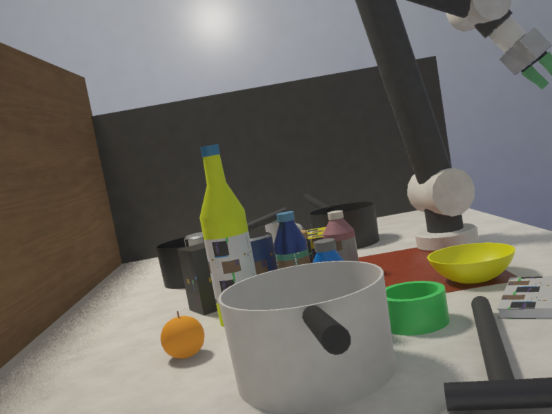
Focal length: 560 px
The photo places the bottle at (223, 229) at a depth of 90.9 cm.
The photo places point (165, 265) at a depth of 129.2 cm.
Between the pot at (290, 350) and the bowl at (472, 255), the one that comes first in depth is the pot.
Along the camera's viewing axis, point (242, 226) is 92.5 cm out.
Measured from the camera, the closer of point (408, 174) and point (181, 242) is point (181, 242).
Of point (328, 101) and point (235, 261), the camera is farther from point (328, 101).
